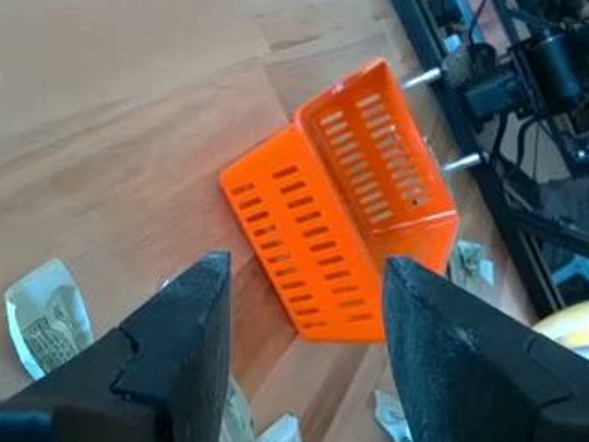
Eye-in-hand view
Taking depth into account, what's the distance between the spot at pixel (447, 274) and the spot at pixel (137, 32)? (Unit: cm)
approx. 34.5 cm
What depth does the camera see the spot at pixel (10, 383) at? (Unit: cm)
approx. 16.4 cm
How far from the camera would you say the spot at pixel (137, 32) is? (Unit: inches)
approx. 10.3 in
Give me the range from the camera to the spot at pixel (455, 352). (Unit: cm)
approx. 7.8 cm
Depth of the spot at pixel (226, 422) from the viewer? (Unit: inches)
approx. 9.1 in
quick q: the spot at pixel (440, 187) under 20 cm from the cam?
no
